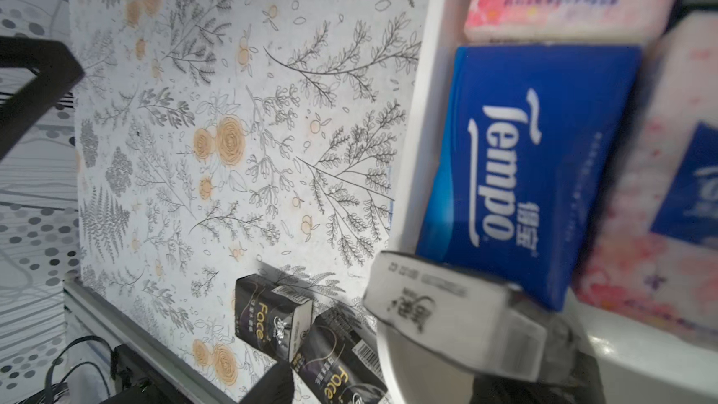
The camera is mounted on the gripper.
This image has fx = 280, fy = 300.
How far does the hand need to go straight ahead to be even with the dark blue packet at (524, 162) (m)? 0.021
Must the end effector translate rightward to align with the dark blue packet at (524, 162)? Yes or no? yes
